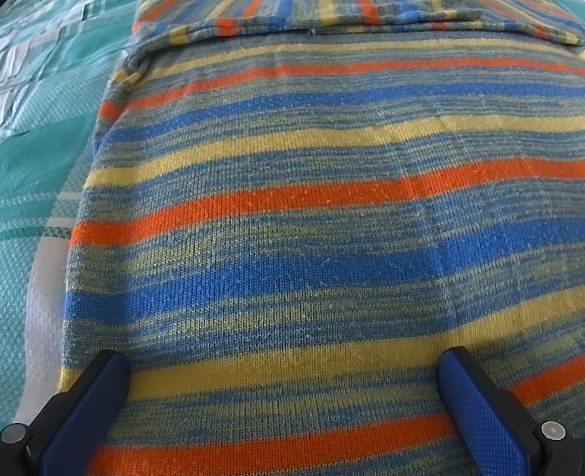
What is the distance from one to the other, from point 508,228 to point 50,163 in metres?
0.208

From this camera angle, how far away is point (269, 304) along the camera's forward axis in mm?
105

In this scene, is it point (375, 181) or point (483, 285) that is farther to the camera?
point (375, 181)

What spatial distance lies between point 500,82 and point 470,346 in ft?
0.463

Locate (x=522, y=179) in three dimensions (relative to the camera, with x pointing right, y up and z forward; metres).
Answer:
(0.092, 0.024, 0.124)

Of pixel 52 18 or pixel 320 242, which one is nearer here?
pixel 320 242

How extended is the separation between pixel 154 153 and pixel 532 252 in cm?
15.2

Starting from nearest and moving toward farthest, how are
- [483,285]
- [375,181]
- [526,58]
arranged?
1. [483,285]
2. [375,181]
3. [526,58]

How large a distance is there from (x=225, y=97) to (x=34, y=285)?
116 millimetres

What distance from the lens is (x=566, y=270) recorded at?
10.6 centimetres

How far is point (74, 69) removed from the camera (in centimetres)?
22.2

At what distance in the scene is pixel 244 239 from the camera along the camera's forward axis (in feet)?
0.377

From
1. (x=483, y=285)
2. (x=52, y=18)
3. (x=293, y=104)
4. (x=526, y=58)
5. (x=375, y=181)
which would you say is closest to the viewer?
(x=483, y=285)

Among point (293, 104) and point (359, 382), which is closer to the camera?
point (359, 382)

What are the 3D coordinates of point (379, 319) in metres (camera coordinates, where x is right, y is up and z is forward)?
(0.026, -0.024, 0.105)

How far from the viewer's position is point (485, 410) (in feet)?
0.236

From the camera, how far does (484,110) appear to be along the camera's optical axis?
0.477 feet

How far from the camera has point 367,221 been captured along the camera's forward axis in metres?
0.120

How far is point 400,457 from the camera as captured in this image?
0.081 metres

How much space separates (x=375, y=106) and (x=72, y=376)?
155 millimetres

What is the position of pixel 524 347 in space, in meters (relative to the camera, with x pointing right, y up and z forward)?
(0.075, -0.034, 0.097)

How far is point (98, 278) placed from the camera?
11.3 centimetres

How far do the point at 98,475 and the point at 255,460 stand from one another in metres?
0.047
